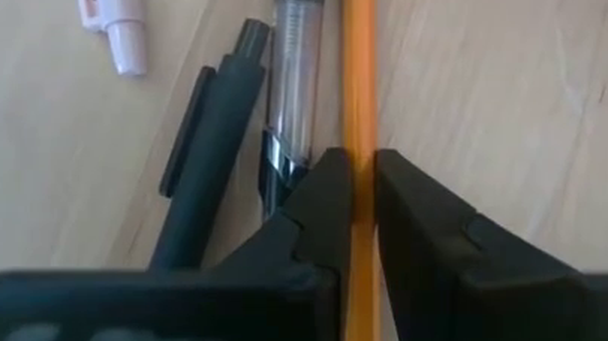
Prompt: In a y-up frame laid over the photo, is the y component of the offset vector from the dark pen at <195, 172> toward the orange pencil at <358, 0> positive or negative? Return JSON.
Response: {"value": "positive"}

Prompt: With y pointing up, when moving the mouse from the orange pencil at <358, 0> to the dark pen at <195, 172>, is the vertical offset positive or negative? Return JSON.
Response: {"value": "negative"}

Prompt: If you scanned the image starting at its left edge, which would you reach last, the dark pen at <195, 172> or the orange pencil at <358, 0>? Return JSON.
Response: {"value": "the orange pencil"}

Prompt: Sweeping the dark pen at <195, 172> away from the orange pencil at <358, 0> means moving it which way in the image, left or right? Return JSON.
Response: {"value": "left"}

